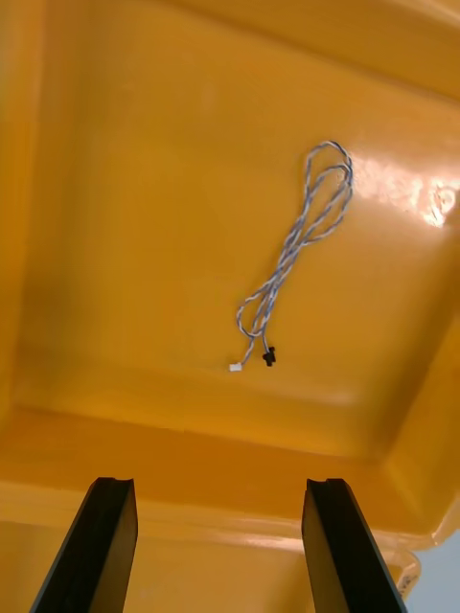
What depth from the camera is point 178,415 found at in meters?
0.287

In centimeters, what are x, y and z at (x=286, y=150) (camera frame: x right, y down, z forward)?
(3.9, -9.4, 22.9)

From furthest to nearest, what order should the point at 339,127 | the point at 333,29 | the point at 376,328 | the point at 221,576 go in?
the point at 221,576
the point at 376,328
the point at 339,127
the point at 333,29

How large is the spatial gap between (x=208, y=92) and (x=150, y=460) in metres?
0.238

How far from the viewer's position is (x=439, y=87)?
8.70 inches

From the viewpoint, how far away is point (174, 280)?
25.0cm

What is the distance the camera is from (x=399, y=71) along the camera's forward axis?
21.5 centimetres

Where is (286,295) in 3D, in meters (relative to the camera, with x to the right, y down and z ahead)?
(0.044, -0.007, 0.260)

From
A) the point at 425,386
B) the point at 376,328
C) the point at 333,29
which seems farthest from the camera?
the point at 425,386

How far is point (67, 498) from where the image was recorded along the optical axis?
22.5cm

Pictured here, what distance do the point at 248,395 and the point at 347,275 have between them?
11.3 cm

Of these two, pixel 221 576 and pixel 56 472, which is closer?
pixel 56 472

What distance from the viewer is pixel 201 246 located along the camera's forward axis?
244 millimetres

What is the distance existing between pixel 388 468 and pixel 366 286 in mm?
163

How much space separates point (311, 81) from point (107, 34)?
0.115m

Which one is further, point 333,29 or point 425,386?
point 425,386

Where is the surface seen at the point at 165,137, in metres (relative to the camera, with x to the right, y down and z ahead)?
(-0.033, -0.099, 0.220)

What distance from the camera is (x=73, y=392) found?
0.273 m

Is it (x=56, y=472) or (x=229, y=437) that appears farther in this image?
(x=229, y=437)

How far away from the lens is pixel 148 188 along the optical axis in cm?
22.9

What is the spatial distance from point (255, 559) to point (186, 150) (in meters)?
0.355

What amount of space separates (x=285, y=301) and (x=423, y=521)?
0.191m

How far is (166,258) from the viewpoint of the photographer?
24.5 centimetres
